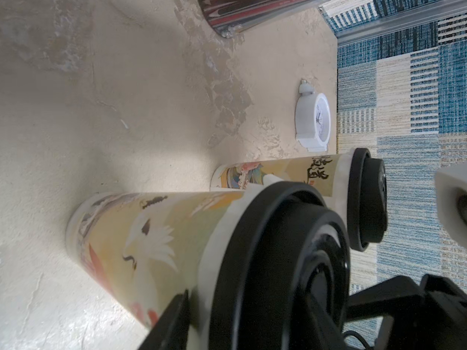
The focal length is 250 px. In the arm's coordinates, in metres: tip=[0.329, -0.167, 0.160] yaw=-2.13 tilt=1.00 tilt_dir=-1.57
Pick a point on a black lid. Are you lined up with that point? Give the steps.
Black lid: pixel (288, 253)
Going straight down, the gripper lands at: (82, 238)
Offset right in the picture ≈ -0.004 m
Offset up in the picture ≈ 0.026 m (as if seen from straight overhead; perspective puts the point's pixel below the landing spot)
Picture right, in the arm's axes = (cos(yaw), sin(yaw)) = (cos(-2.13), sin(-2.13)) = (-0.531, -0.848)
Picture up, in the arm's axes = (-sin(yaw), cos(yaw)) = (0.848, -0.531)
Move = offset right × picture right + offset up × picture up = -0.004 × (-0.531, -0.848) + 0.026 × (0.848, -0.531) = (0.024, -0.010) m
Goal = tip + move = (0.329, -0.167) + (0.024, -0.010) = (0.353, -0.177) m
Distance to move = √(0.024² + (-0.010)²) = 0.026 m
Lined up (within 0.02 m)? 0.026 ≥ 0.02, so no
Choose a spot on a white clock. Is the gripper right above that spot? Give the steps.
White clock: pixel (313, 117)
Going straight down, the gripper lands at: (82, 238)
Offset right in the picture ≈ 0.392 m
Offset up in the picture ≈ 0.135 m
Picture right, in the arm's axes = (cos(yaw), sin(yaw)) = (cos(-2.13), sin(-2.13)) = (-0.531, -0.848)
Picture up, in the arm's axes = (-sin(yaw), cos(yaw)) = (0.848, -0.531)
Move = offset right × picture right + offset up × picture up = 0.392 × (-0.531, -0.848) + 0.135 × (0.848, -0.531) = (-0.094, -0.404) m
Goal = tip + move = (0.329, -0.167) + (-0.094, -0.404) = (0.235, -0.571) m
Distance to move = √((-0.094)² + (-0.404)²) = 0.415 m
Lined up (within 0.02 m)? 0.415 ≥ 0.02, so no
